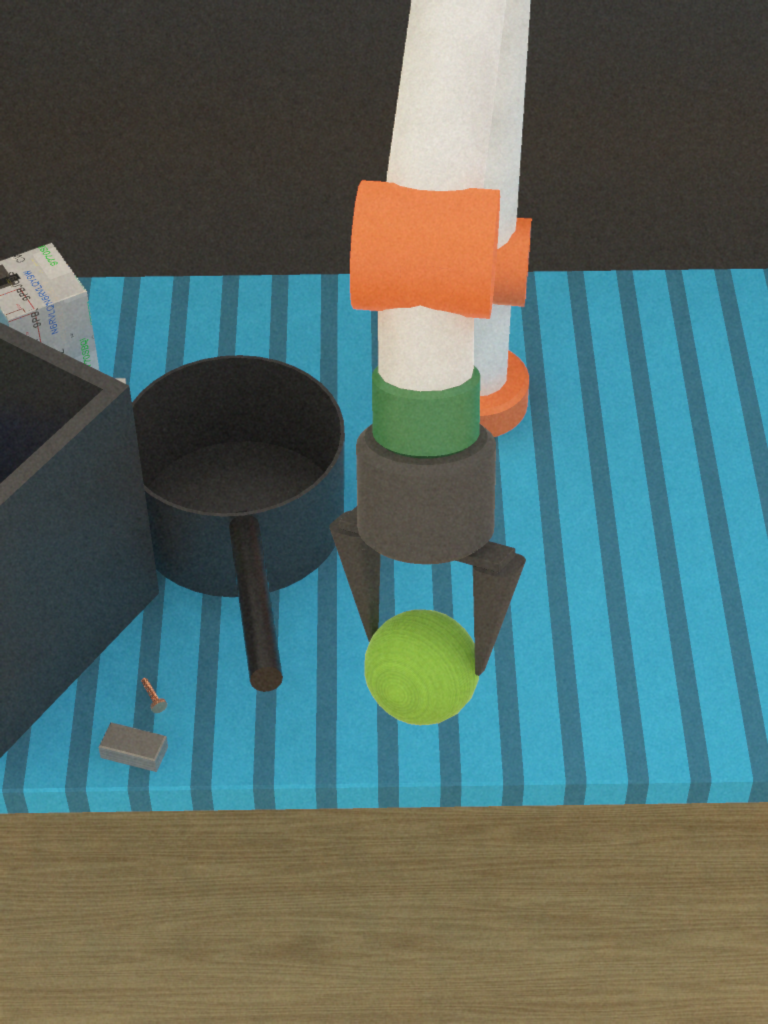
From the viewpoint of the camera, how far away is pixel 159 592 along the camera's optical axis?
4.757ft

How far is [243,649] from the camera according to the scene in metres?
1.41

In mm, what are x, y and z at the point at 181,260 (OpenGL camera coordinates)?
(-208, 258, -1953)

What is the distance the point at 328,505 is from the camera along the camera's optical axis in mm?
1429

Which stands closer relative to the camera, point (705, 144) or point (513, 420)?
point (513, 420)

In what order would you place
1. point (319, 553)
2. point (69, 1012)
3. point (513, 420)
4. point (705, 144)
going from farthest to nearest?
point (69, 1012), point (705, 144), point (513, 420), point (319, 553)

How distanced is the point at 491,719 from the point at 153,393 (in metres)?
0.37

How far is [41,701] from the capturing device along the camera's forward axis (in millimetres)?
1365

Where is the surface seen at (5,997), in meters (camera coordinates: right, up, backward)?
(-0.412, -0.529, -2.070)

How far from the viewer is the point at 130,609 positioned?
1.42 metres

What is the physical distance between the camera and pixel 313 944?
2112 millimetres

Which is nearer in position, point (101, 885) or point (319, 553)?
point (319, 553)

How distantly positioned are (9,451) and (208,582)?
177 mm

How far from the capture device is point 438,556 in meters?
1.05

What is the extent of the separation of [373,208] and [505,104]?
1.350 feet

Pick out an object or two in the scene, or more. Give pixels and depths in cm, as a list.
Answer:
- block (133, 747): 133.5 cm
- pot (233, 465): 153.4 cm

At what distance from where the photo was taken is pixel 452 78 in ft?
3.29

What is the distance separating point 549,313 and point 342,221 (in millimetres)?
340
